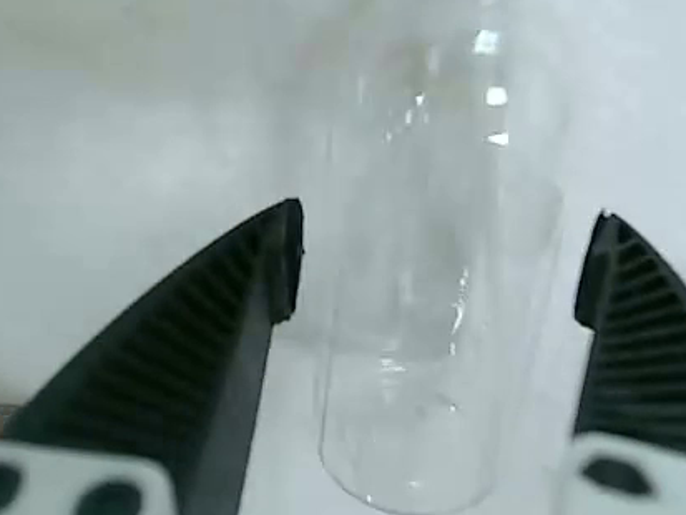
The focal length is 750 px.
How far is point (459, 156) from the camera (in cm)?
14.6
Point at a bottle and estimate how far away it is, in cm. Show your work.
Location: (442, 203)
Edges: (329, 186), (561, 204)
Size in pixels = √((561 - 329)² + (204 - 186)²) = 233 px
Real size ≈ 4.6 cm
Distance = focal length × real size / size in pixels = 750 × 4.6 / 233 = 14.8 cm
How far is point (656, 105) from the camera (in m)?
0.140
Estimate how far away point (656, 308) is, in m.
0.104
